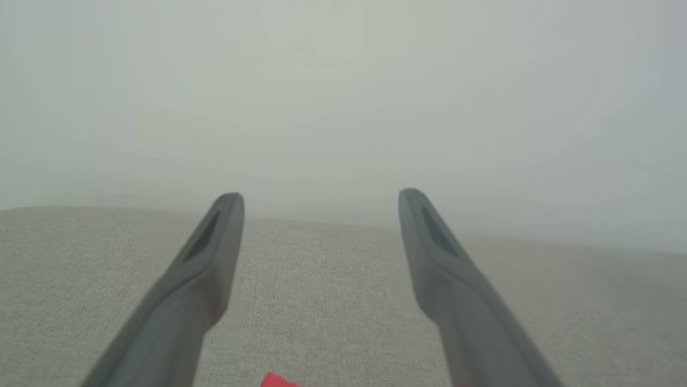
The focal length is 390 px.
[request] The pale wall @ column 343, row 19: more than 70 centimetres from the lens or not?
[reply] no
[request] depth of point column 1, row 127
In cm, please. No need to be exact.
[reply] 58 centimetres
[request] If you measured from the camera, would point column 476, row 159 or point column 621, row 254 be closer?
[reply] point column 621, row 254
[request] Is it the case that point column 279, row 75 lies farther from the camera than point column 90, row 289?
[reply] yes
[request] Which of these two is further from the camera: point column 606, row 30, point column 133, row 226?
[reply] point column 606, row 30
